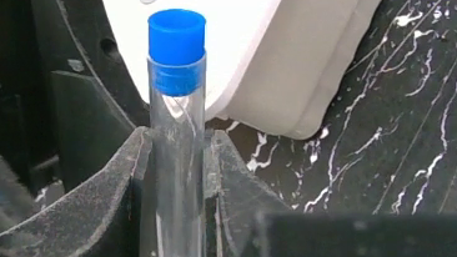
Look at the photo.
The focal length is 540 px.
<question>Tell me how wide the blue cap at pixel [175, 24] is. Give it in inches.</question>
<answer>0.5 in</answer>
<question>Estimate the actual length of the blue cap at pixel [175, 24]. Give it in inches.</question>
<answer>0.7 in</answer>
